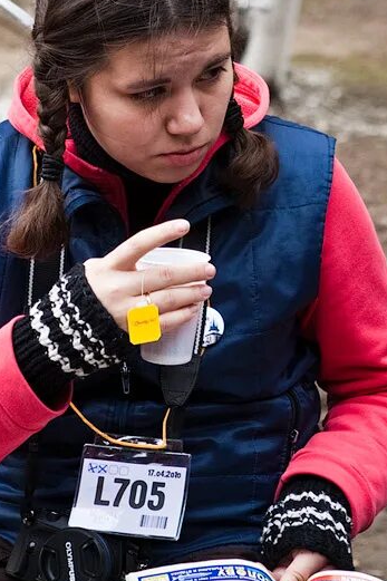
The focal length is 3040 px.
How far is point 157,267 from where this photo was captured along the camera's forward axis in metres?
4.04

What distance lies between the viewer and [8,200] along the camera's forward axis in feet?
15.0

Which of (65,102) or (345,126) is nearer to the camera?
(65,102)

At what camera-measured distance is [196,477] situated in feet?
14.8

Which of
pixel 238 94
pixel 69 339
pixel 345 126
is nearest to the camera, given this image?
pixel 69 339

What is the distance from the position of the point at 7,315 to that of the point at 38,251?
189 mm

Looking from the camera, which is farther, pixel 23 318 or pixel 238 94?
pixel 238 94

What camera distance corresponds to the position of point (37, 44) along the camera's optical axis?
4564mm

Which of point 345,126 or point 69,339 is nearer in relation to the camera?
point 69,339

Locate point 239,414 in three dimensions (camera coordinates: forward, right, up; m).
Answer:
(4.58, 0.07, -0.19)

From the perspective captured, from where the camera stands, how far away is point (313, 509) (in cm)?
435

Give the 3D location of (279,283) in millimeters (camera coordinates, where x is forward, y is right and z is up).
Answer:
(4560, 129, 10)

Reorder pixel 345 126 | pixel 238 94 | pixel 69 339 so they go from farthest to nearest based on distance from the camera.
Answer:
pixel 345 126, pixel 238 94, pixel 69 339

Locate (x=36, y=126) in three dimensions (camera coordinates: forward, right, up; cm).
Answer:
(463, -24, 25)

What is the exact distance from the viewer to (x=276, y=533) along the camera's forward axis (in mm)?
4378

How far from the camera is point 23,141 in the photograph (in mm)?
4699

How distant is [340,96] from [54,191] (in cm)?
1198

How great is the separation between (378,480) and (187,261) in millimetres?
645

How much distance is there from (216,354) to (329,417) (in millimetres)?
344

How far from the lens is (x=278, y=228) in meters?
4.60

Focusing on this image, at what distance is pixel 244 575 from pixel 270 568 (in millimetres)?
273

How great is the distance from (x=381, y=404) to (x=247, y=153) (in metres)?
0.48

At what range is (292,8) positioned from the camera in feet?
50.1
